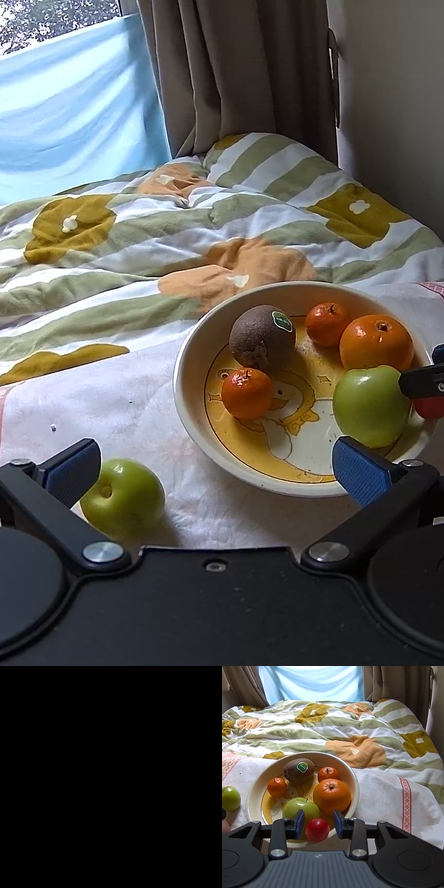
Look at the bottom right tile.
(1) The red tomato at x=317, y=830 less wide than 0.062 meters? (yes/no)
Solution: Yes
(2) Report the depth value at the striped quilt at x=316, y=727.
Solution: 0.769 meters
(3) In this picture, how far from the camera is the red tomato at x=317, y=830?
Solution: 0.134 meters
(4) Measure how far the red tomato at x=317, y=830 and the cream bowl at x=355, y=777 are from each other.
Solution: 0.125 meters
